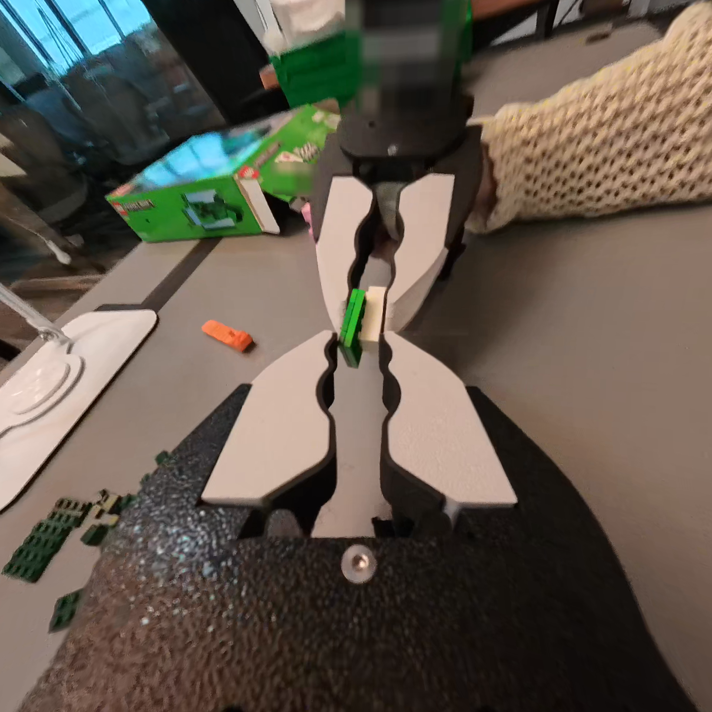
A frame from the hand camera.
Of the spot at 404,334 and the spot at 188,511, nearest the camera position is the spot at 188,511.
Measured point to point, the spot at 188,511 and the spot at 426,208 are 15.9 cm apart.
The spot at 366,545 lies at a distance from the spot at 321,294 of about 25.9 cm.
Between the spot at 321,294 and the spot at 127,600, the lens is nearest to the spot at 127,600.
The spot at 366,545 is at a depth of 5.2 cm.
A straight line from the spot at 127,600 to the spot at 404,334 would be 20.6 cm long.
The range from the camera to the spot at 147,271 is 43.6 cm.
